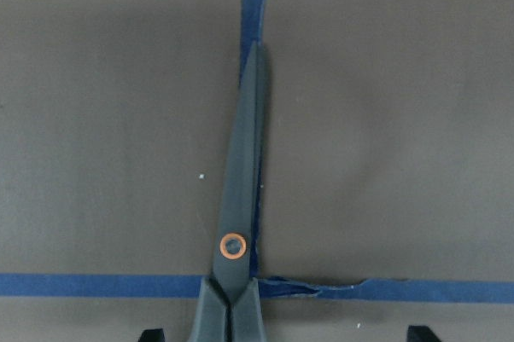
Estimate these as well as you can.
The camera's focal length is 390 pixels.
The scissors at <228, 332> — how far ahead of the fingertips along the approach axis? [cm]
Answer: 1.5 cm
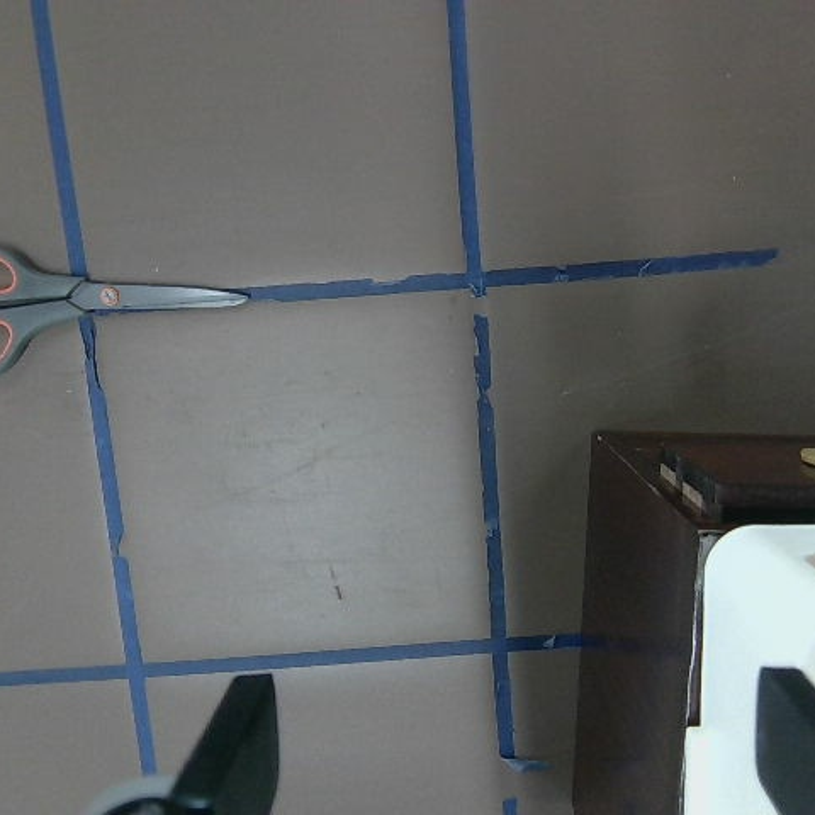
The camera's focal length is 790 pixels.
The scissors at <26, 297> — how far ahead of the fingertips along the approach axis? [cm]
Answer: 33.1 cm
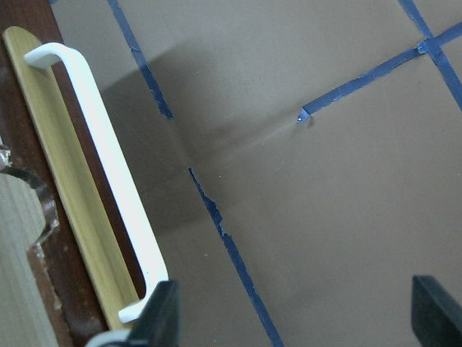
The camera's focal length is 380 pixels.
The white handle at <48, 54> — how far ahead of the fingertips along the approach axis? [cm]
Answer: 7.6 cm
